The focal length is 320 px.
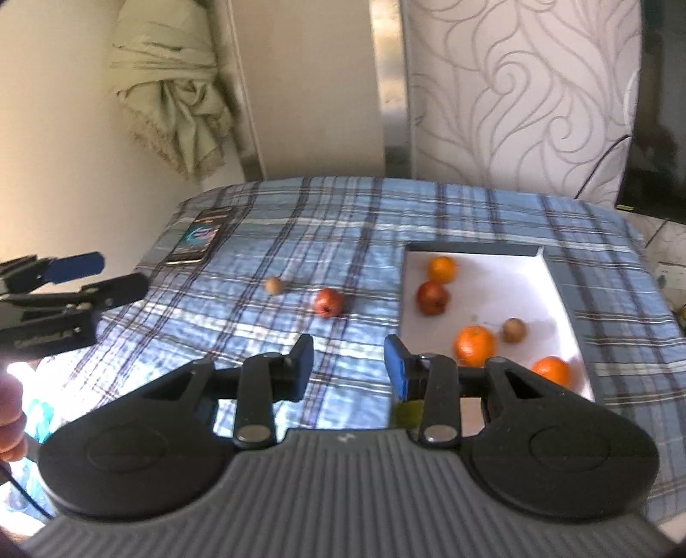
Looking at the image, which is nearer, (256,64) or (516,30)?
(516,30)

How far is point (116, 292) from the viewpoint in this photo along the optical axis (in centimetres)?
15.3

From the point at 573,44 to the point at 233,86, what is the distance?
2.367 ft

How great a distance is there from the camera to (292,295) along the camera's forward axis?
1.252 ft

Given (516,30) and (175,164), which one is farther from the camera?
(175,164)

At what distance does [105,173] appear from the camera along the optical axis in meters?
0.498

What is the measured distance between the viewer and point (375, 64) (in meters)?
0.507

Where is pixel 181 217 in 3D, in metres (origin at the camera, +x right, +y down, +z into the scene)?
(-0.358, -0.099, 0.612)

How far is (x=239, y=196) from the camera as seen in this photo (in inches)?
23.77

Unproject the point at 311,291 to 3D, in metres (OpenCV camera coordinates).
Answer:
(-0.045, 0.033, 0.385)

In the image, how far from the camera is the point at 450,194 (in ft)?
1.679

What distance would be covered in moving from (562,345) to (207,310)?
415 millimetres

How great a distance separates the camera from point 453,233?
451 millimetres

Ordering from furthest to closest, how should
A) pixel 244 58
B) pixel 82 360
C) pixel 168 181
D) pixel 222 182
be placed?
pixel 222 182, pixel 168 181, pixel 244 58, pixel 82 360

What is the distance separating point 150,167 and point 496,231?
711 millimetres

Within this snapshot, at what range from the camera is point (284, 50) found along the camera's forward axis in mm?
525

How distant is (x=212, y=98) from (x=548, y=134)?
27.87 inches

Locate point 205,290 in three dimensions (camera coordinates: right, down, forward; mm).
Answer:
(-196, 37, 407)

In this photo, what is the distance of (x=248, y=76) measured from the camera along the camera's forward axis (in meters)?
0.574

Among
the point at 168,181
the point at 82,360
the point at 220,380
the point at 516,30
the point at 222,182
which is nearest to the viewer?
the point at 220,380

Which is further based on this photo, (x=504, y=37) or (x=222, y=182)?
(x=222, y=182)

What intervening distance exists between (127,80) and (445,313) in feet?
2.262

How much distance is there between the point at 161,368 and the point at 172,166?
0.474 metres
